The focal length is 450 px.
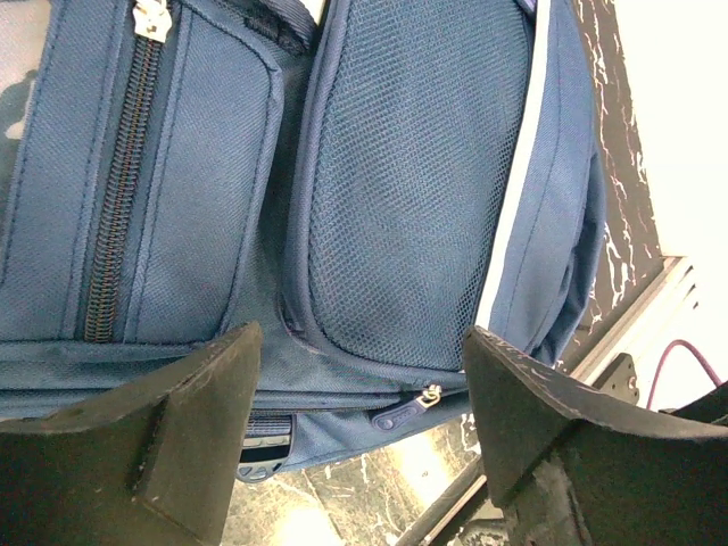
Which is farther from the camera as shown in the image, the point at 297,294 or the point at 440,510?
the point at 440,510

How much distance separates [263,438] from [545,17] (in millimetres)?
243

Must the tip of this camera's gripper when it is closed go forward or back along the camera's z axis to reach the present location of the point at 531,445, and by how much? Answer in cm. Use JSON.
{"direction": "back", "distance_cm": 6.0}

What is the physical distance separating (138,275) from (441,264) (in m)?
0.114

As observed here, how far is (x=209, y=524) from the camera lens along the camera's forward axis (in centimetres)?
10.2

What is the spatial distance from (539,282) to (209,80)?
0.178m

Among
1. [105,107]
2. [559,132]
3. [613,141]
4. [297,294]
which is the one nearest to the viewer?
[105,107]

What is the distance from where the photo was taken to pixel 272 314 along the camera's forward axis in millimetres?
171

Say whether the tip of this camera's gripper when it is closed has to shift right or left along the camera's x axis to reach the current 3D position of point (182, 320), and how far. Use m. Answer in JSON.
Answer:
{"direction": "left", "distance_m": 0.053}

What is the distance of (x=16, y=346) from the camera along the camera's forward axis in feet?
0.383

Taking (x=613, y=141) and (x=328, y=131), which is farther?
(x=613, y=141)

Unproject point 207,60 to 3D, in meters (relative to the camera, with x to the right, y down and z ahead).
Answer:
(-0.048, -0.066, 0.135)

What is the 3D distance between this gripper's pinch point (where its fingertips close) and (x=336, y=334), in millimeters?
13

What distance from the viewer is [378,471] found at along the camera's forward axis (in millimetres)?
318

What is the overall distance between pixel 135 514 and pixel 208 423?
0.031 meters

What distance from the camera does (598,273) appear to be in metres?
0.477

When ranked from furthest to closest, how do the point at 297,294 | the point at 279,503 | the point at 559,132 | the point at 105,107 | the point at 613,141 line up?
the point at 613,141 > the point at 279,503 > the point at 559,132 > the point at 297,294 > the point at 105,107

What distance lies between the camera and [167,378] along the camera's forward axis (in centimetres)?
9.4

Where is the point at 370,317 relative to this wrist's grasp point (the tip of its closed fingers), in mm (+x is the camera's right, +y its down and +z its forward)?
(4, -4, 17)

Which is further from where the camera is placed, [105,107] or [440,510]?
[440,510]

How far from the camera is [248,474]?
0.192 m

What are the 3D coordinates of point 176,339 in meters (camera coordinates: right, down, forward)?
(-0.058, 0.019, 0.135)

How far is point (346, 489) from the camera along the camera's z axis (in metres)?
0.303

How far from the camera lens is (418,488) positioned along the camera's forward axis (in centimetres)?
34.1

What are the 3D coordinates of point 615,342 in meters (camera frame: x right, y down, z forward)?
(0.289, 0.076, 0.507)

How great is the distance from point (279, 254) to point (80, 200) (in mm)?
67

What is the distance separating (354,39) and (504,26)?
0.088 meters
